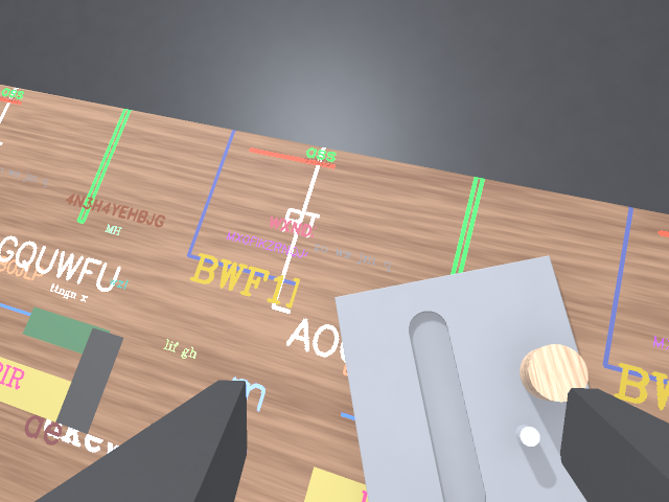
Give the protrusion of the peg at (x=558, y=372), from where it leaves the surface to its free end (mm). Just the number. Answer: 30
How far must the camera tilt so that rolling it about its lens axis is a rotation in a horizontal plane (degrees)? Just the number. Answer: 18
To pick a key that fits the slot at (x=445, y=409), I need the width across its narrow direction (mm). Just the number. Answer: 28
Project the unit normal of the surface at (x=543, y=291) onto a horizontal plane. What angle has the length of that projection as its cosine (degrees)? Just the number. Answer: 90
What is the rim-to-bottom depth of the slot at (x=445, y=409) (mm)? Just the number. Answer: 5
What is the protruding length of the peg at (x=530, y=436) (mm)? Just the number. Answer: 17
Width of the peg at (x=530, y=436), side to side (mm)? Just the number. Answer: 12
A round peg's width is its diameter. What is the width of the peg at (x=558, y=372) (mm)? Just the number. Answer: 35
